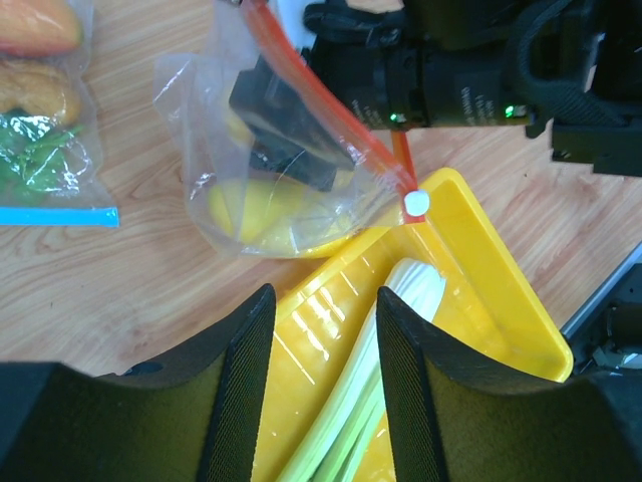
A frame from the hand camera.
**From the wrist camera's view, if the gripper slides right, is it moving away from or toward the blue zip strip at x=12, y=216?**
away from

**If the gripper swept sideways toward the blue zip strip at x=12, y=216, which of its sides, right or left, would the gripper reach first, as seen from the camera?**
right

